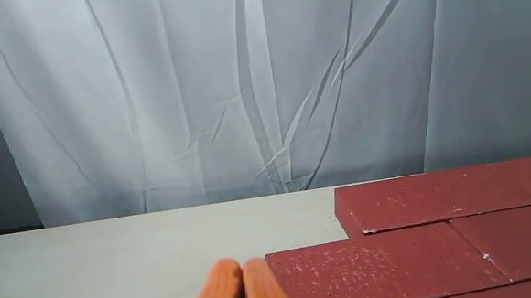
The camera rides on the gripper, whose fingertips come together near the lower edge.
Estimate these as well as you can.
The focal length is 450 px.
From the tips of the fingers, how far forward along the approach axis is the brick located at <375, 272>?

The fingertips would come level with the brick located at <375, 272> after a forward move of 33.9 cm.

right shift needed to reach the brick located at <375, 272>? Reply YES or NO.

YES

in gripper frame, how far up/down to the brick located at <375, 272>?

For the arm to point straight at the brick located at <375, 272>, its up/down shift in the gripper's frame is 21.1 cm down.

